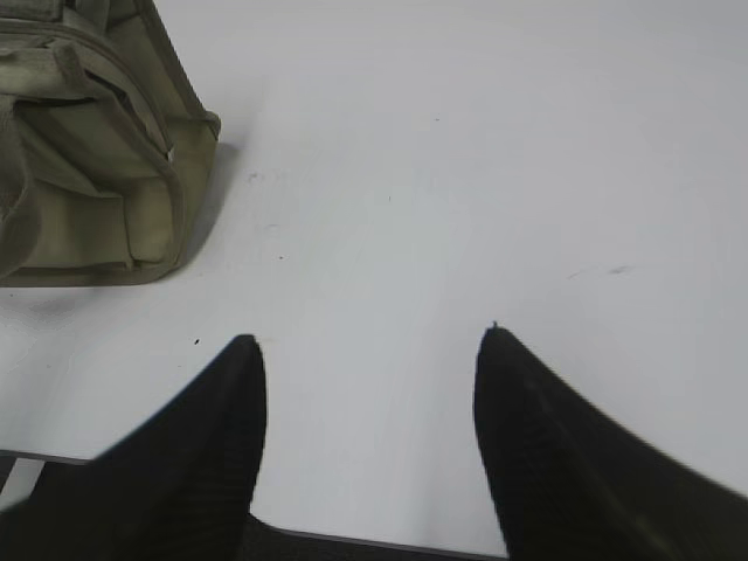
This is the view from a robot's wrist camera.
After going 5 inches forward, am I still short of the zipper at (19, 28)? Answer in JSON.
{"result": true}
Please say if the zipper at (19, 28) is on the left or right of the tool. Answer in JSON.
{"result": "left"}
